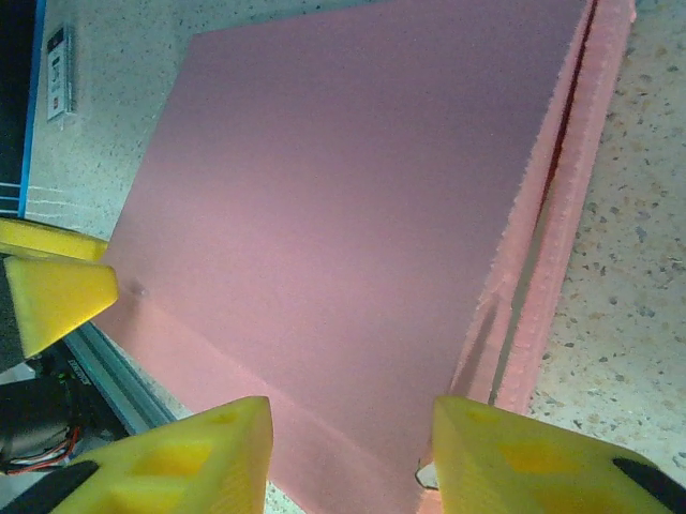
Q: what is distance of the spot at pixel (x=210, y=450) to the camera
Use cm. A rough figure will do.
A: 7 cm
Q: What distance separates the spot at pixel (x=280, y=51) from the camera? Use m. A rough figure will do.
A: 0.19 m
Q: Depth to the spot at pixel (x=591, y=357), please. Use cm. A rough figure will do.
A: 13 cm
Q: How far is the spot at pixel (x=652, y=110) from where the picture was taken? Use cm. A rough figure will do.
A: 12 cm
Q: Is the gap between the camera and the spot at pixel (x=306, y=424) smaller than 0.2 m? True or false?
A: true
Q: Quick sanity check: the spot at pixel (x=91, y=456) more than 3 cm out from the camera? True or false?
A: true
